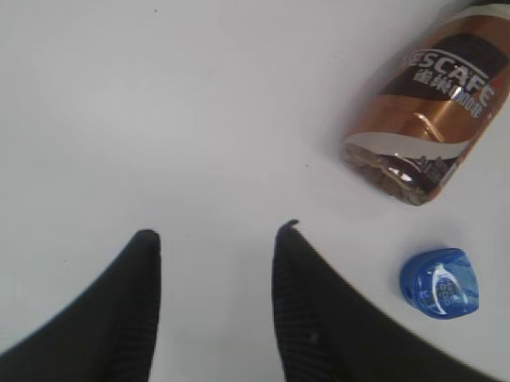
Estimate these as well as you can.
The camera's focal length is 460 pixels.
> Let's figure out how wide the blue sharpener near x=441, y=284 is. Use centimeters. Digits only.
4.3
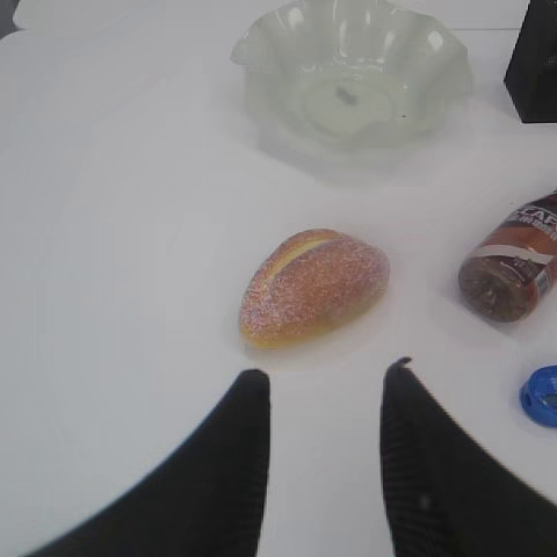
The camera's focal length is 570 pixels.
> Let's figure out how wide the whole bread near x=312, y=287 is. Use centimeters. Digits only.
6.8
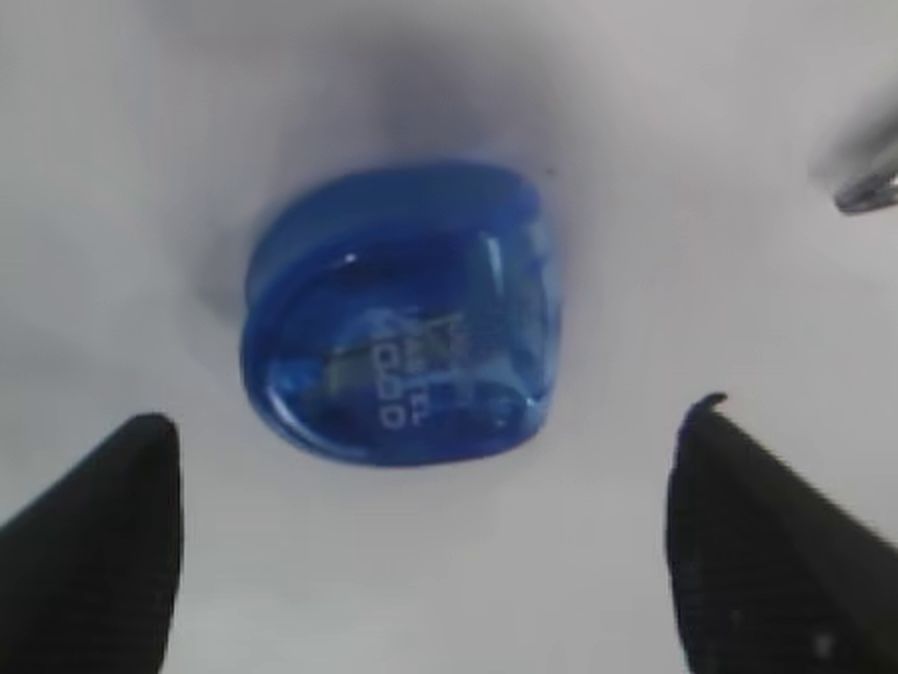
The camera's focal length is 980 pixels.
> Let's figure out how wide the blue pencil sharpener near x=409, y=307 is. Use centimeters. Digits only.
3.8
